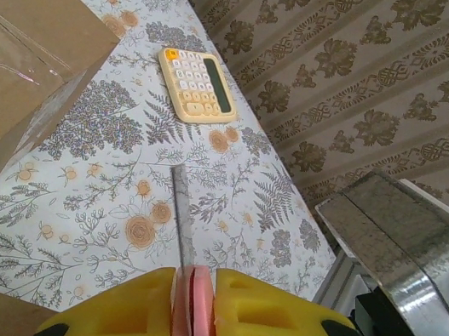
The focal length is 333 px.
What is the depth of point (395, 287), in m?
0.071
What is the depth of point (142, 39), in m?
0.522
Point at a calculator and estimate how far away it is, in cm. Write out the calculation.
Location: (197, 84)
Edge pixels: (186, 50), (209, 123)
Size in the image = √((209 - 186)² + (123 - 50)²) = 77 px
Real size ≈ 12.6 cm
Distance = focal length · real size / size in the image = 333 · 12.6 / 77 = 54.5 cm
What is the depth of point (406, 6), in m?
0.488
